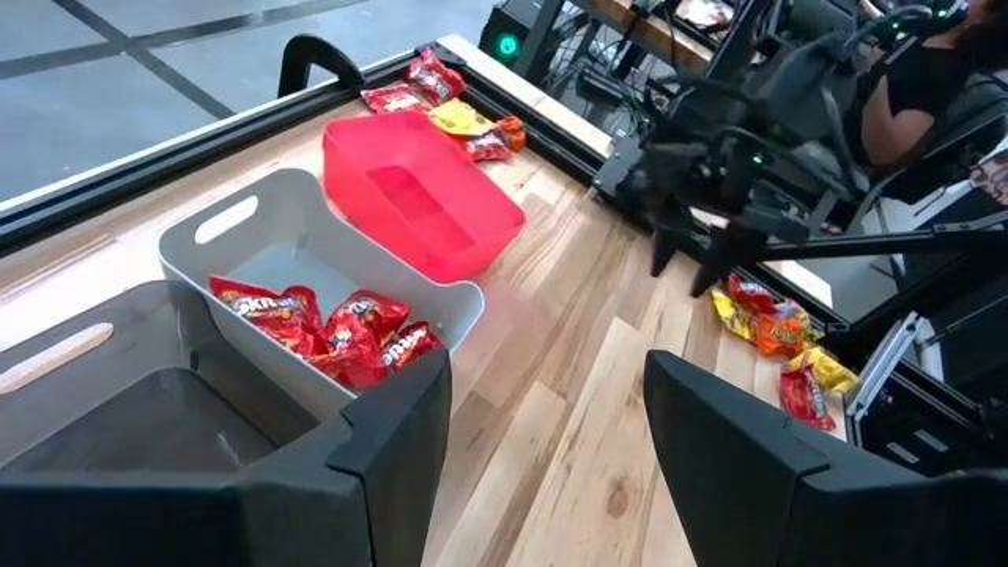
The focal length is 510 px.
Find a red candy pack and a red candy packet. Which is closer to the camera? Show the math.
Red candy pack: pixel (443, 84), depth ≈ 70.3 cm
Red candy packet: pixel (804, 400), depth ≈ 60.4 cm
Comparison: 60.4 < 70.3
Closer to the camera: red candy packet
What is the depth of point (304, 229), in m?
0.437
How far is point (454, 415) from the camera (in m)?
0.415
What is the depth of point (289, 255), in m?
0.440
